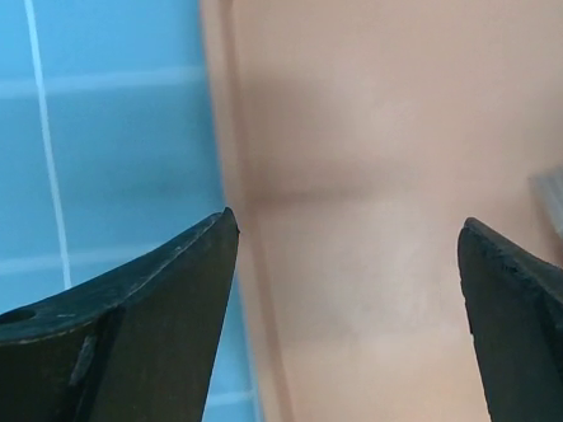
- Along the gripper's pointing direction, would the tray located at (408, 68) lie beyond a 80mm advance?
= Yes.
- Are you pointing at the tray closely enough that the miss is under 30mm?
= No.
